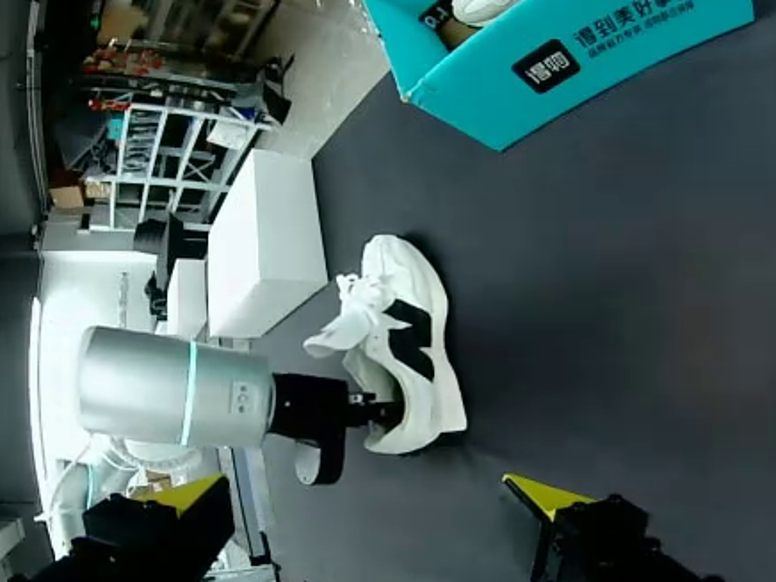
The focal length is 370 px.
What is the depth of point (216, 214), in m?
4.275
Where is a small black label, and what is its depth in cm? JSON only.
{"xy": [550, 63], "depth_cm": 24.0}
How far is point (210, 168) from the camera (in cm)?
393.0
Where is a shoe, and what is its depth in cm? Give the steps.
Position in the image: (388, 330)
Edge pixels: (349, 276), (446, 432)
Apparent size = sqrt((446 - 349)^2 + (432 - 276)^2) = 184 px
True size: about 23.0 cm
Distance from the camera = focal length * true size / apparent size = 370 * 23.0 / 184 = 46.2 cm
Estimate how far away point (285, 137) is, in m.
2.817
